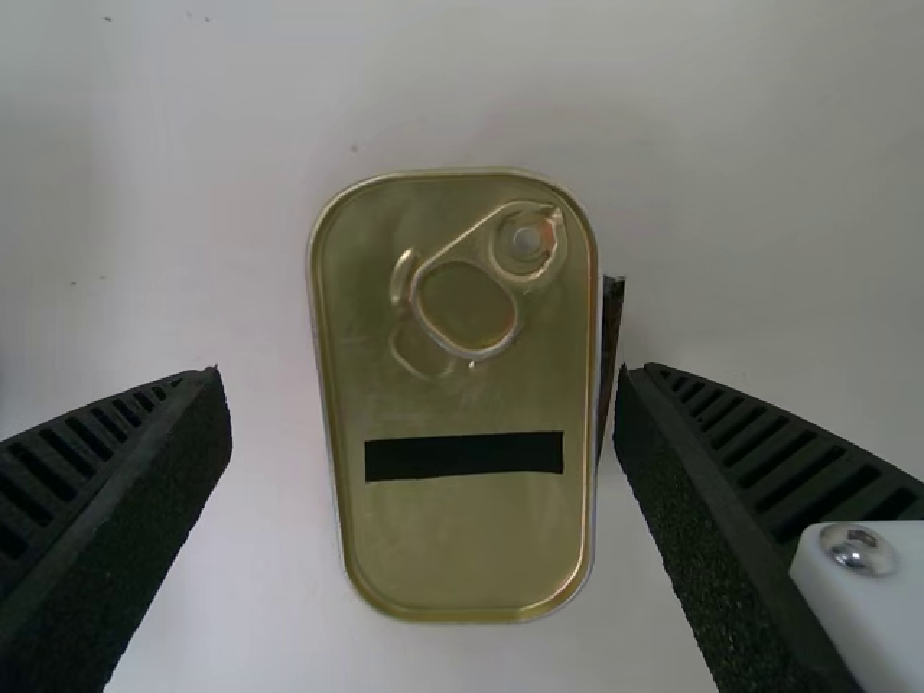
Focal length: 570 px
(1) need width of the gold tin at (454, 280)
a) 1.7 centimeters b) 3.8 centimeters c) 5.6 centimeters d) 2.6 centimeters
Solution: c
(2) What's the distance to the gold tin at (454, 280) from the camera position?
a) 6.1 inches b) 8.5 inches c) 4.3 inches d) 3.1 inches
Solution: c
